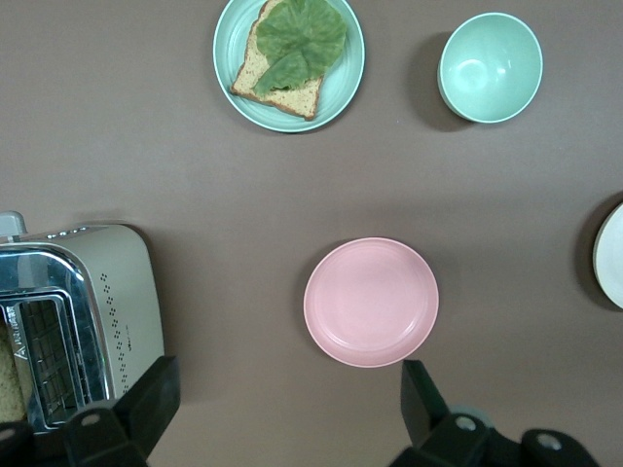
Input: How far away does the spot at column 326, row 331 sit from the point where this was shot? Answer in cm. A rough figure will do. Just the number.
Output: 57
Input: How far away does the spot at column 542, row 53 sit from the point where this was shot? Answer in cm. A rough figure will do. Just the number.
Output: 53
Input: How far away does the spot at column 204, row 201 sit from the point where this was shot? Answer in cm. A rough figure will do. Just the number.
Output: 54
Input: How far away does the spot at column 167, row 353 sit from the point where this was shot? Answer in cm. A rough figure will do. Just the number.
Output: 57
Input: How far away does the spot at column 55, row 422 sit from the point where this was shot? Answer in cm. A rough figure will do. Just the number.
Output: 41
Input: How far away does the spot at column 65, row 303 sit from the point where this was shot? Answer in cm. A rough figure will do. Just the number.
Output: 38
